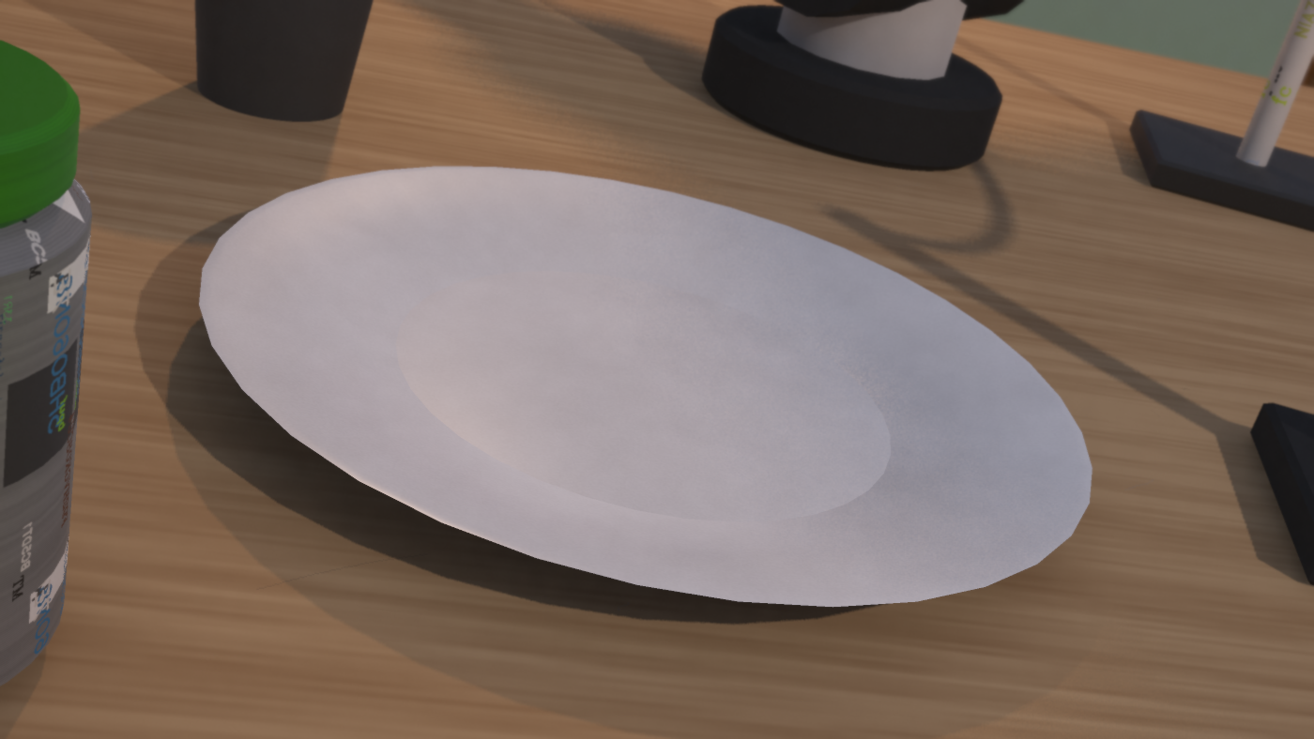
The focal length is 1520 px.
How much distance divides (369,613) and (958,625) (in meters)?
0.140

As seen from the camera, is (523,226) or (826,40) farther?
(826,40)

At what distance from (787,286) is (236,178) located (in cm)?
18.6

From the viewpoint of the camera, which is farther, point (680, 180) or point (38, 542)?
point (680, 180)

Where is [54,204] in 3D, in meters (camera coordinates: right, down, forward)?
(-0.096, -0.026, 0.242)

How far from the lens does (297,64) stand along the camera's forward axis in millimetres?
552

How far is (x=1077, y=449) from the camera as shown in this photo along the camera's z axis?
422mm

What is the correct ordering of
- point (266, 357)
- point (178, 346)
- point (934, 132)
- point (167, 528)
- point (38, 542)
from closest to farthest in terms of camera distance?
point (38, 542)
point (167, 528)
point (266, 357)
point (178, 346)
point (934, 132)

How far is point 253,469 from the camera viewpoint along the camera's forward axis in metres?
0.352

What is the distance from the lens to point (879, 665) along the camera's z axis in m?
0.340

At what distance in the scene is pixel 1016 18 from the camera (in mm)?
3657

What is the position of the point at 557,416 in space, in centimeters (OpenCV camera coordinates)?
(-2.6, 1.2, 40.0)

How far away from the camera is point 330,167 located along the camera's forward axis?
20.97 inches

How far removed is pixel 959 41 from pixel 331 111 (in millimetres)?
529

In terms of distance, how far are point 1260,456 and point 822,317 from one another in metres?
0.147

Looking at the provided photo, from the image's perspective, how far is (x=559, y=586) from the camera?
0.338 m

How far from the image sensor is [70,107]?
0.240m
